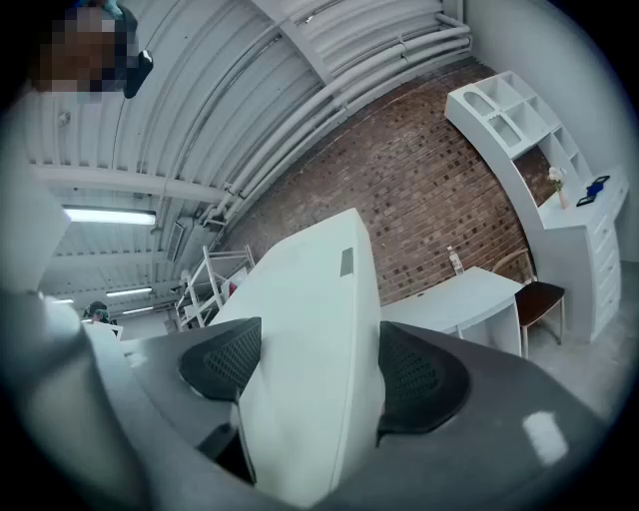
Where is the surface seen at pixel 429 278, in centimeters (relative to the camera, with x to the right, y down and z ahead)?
(88.3, 22.8, 103.1)

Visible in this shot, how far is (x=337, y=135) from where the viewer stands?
1.384 meters

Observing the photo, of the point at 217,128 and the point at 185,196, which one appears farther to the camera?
the point at 185,196

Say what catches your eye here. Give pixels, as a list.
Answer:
- small grey label (346, 262)

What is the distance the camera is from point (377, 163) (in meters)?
1.204

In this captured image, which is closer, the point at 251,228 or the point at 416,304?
the point at 416,304

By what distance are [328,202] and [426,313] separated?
4.070ft

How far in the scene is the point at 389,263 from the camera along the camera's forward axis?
1193mm

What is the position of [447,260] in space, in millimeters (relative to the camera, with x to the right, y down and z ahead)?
(1001, 83, 960)

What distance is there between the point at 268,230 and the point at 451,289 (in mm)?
1977

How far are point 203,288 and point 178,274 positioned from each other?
127.5cm

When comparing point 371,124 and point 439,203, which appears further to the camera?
point 371,124

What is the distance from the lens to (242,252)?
1.966 meters

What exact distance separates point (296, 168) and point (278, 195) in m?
0.402

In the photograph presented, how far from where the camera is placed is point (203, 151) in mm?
1334

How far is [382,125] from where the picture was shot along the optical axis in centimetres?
114.4

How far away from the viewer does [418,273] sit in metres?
1.076

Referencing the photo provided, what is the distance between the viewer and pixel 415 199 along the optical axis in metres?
1.067
